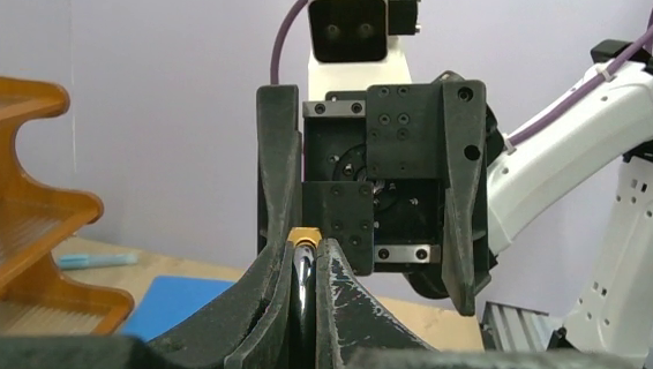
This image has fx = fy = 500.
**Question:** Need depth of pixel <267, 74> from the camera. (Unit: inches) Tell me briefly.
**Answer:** Pixel <267, 74> appears at a camera distance of 29.7 in.

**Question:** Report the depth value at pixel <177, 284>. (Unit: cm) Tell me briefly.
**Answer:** Along the camera's viewing axis, pixel <177, 284> is 76.2 cm out.

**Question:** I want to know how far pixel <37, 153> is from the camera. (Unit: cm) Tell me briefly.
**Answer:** The range from the camera to pixel <37, 153> is 75.9 cm.

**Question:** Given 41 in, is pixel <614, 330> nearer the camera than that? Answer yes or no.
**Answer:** yes

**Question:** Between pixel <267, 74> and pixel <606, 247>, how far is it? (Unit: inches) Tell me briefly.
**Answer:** The straight-line distance between pixel <606, 247> and pixel <267, 74> is 20.2 in.

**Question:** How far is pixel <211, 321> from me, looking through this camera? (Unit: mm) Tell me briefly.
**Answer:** Measured from the camera, pixel <211, 321> is 84 mm away.

